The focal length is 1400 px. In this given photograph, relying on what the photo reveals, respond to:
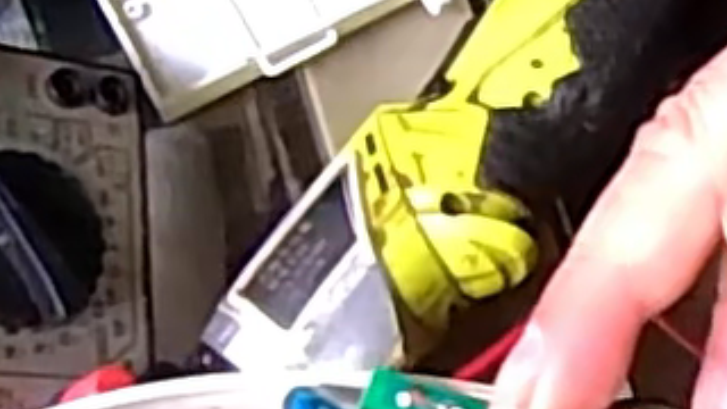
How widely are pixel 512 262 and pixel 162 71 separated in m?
0.129

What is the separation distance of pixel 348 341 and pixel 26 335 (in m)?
0.079

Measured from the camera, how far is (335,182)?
0.360m

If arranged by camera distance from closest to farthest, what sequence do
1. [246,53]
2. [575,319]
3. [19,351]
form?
[575,319] < [19,351] < [246,53]

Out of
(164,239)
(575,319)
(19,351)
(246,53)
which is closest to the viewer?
(575,319)

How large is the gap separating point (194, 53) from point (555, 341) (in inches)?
8.96

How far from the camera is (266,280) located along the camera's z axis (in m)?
0.351

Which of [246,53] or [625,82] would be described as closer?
[625,82]

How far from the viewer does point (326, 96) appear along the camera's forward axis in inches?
16.91

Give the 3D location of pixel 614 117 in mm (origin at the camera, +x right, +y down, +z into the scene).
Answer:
(65, -23, 363)

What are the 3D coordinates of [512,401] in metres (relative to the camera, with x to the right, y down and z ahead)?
(0.022, 0.029, 0.209)

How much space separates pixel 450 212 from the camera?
346mm

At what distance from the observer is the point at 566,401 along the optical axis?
0.208m

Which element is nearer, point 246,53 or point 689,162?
point 689,162

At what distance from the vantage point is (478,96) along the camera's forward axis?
363mm

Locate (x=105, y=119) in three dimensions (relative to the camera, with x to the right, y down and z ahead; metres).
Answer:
(-0.070, -0.023, 0.376)

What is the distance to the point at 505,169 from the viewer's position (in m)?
0.352

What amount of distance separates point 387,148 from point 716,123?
15.2 centimetres

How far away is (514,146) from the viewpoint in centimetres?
35.4

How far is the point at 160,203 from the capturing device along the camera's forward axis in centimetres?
58.8

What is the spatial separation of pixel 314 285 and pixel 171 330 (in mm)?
249

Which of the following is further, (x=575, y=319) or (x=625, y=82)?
(x=625, y=82)

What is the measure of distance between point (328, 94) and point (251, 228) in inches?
8.58
